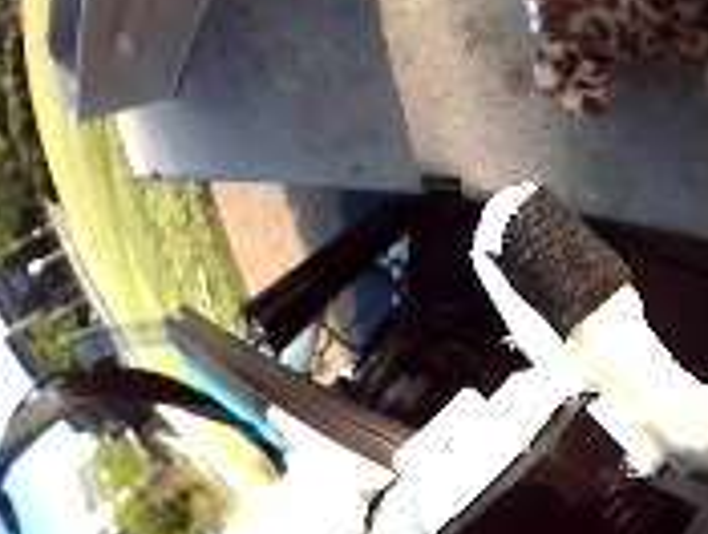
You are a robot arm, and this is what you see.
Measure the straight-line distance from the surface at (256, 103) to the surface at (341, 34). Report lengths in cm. Approx. 14.7 cm
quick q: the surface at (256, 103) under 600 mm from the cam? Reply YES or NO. YES
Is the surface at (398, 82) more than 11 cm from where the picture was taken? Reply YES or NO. YES
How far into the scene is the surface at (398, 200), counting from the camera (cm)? Approx. 52.3 cm
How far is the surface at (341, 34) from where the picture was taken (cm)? Approx. 23.9 cm
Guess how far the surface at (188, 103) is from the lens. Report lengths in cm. Approx. 40.7 cm
